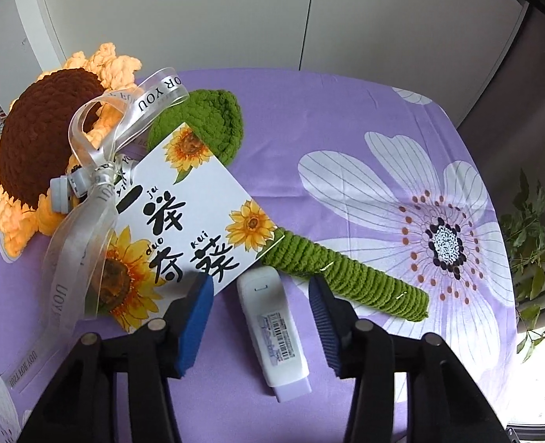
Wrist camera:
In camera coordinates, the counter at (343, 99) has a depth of 8.6in.
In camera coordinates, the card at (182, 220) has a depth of 4.7in.
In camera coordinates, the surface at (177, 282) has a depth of 4.4in.
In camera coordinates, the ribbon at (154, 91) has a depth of 5.1in.
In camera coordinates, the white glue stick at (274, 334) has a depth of 4.4in.
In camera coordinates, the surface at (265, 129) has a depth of 7.5in.
